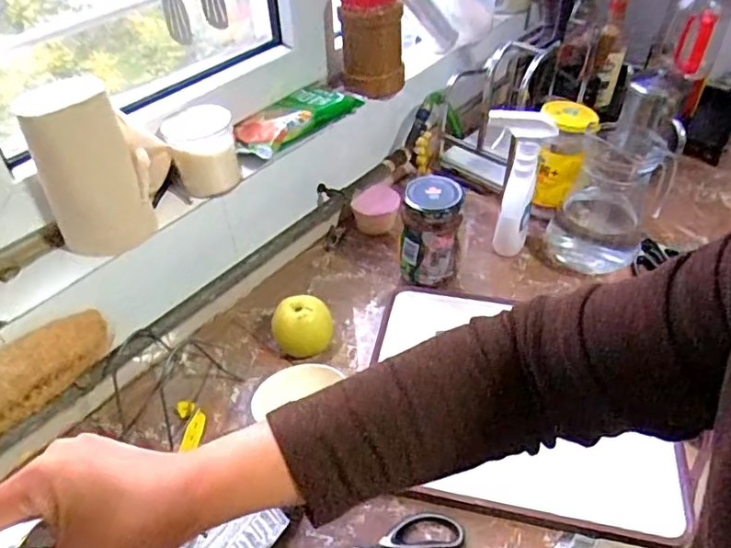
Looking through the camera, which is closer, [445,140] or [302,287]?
[302,287]

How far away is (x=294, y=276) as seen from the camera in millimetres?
884

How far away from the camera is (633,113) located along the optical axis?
88.6 cm

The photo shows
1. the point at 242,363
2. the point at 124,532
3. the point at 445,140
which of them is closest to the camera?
the point at 124,532

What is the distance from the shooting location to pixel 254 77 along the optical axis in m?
0.818

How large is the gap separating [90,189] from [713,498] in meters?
0.608

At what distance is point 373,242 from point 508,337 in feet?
2.010

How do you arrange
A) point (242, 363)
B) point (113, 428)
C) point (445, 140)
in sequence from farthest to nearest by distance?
point (445, 140)
point (242, 363)
point (113, 428)

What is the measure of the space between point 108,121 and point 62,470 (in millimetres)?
409

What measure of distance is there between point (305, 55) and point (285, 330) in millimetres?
431

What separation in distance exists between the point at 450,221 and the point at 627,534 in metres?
0.403

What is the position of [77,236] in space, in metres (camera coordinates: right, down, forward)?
(-0.325, -0.042, 0.635)

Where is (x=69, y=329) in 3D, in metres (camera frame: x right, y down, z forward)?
(-0.315, 0.059, 0.598)

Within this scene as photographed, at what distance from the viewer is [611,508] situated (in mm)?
572

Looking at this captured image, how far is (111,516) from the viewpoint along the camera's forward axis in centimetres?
27.2

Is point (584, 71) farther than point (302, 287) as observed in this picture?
Yes

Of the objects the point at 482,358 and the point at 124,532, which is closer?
the point at 124,532

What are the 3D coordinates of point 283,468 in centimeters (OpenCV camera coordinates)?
(-4.3, 10.3, 30.0)

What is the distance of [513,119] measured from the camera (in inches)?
29.62

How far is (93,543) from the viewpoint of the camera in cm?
26.8

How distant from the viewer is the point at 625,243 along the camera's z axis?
2.887ft

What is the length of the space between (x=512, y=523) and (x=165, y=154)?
57.9 centimetres

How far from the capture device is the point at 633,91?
937mm
